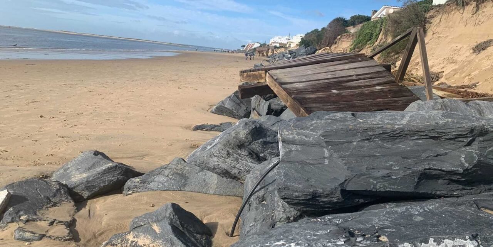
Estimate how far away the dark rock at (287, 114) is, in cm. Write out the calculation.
Edges: (285, 109), (295, 117)
Actual size ≈ 23.1 cm
Size in the image = sqrt((295 - 285)^2 + (117 - 109)^2) = 13 px
Focal length ≈ 340 px
Depth = focal length * actual size / size in the image = 340 * 23.1 / 13 = 604.2 cm
